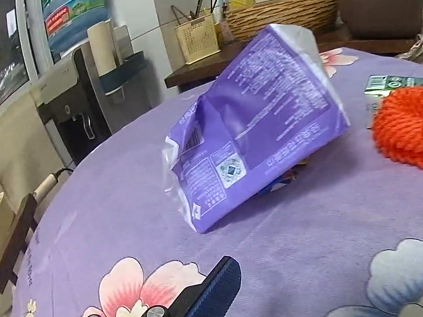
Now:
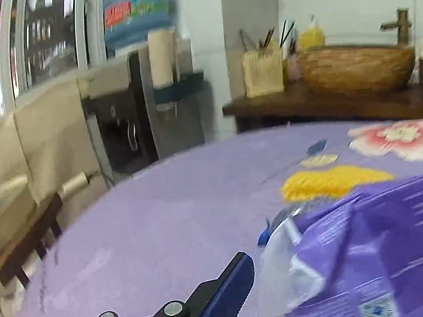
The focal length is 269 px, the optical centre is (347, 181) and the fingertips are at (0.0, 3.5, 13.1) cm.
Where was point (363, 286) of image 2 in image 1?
[218, 152]
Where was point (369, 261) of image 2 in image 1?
[219, 132]
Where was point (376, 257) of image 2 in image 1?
[223, 128]
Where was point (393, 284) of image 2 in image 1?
[238, 146]
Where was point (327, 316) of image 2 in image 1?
[196, 179]
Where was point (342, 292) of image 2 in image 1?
[202, 159]
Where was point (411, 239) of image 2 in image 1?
[245, 107]
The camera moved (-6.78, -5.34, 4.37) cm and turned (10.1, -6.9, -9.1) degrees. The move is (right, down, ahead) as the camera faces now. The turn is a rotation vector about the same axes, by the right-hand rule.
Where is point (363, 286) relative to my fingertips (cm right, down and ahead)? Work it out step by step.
Match in image 1: (218, 152)
Lens distortion: too large to triangulate
Depth by eye: about 14.6 cm
Right of the camera: about 0.9 cm
Down from the camera: about 6.1 cm
Offset = (right, down, depth) - fingertips = (0.9, 6.1, 14.6) - (0.0, 3.5, 13.1) = (0.9, 2.6, 1.5) cm
Between the fingers? no
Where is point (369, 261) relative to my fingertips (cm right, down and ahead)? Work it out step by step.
Match in image 1: (219, 132)
Lens distortion: too large to triangulate
Depth by eye: about 14.7 cm
Right of the camera: about 1.2 cm
Down from the camera: about 4.6 cm
Offset = (right, down, depth) - fingertips = (1.2, 4.6, 14.7) - (0.0, 3.5, 13.1) = (1.2, 1.1, 1.6) cm
Between the fingers? maybe
